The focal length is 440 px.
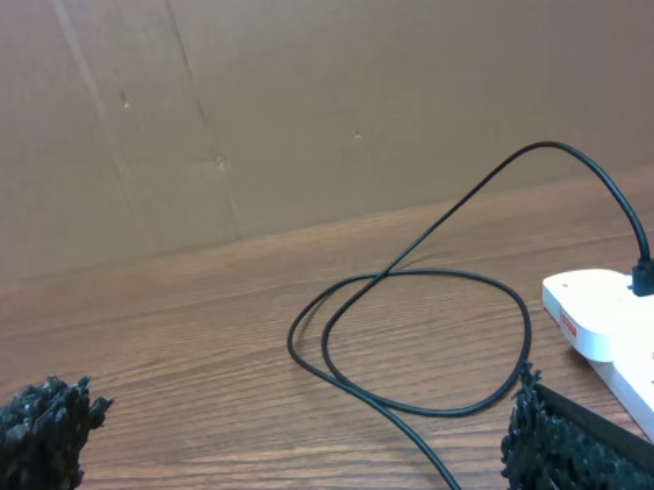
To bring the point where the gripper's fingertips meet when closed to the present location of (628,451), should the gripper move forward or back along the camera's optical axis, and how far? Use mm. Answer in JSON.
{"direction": "back", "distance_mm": 28}

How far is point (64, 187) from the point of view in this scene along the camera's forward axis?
0.624 metres

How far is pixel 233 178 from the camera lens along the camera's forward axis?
24.30 inches

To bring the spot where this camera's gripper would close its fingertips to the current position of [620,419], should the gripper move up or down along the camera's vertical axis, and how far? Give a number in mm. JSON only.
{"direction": "down", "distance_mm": 72}

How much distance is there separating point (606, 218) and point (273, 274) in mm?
375

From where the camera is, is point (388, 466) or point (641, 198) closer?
point (388, 466)

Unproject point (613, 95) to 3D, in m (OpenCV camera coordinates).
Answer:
(0.357, -0.186, 0.566)

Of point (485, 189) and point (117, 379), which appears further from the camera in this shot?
point (485, 189)

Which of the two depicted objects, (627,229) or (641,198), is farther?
(641,198)

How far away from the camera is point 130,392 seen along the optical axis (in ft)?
1.294

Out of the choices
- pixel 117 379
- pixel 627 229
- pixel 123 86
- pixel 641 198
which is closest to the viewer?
pixel 117 379

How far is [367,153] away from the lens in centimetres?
59.9

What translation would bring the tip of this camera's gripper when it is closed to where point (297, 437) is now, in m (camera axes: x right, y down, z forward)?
(-0.016, 0.103, 0.219)

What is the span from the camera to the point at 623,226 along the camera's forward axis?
0.466 m

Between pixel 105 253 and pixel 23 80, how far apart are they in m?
0.263

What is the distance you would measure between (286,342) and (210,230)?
0.303 m

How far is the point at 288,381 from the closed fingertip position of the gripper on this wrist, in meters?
0.284

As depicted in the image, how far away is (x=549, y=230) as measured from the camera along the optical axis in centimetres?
49.2

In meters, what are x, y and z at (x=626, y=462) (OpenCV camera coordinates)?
(0.043, 0.031, 0.066)

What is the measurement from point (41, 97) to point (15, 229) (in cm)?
21.7

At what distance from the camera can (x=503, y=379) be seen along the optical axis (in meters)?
0.323

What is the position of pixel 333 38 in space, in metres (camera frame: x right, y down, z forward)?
(0.007, -0.252, 0.538)

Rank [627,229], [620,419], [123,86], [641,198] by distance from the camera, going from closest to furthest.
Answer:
[620,419]
[627,229]
[641,198]
[123,86]

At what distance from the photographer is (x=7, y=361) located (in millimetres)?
485

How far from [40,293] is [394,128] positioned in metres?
0.569

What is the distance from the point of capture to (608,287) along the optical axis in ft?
1.034

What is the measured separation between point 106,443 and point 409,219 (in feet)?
1.383
